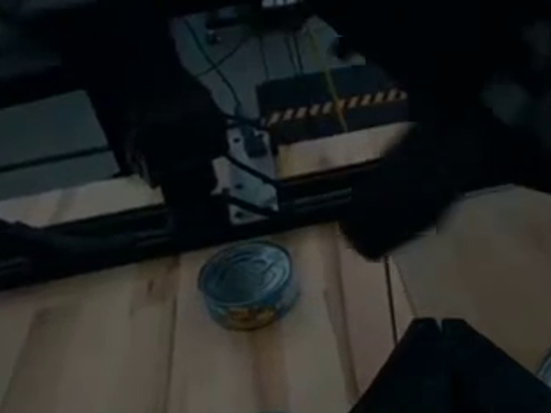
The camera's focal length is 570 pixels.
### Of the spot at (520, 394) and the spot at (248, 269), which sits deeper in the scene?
spot at (248, 269)

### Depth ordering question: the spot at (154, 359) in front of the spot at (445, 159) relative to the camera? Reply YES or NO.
NO.

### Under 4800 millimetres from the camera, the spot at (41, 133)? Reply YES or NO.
YES.

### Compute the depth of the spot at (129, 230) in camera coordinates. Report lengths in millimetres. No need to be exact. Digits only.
648

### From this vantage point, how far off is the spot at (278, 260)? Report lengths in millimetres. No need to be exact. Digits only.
525

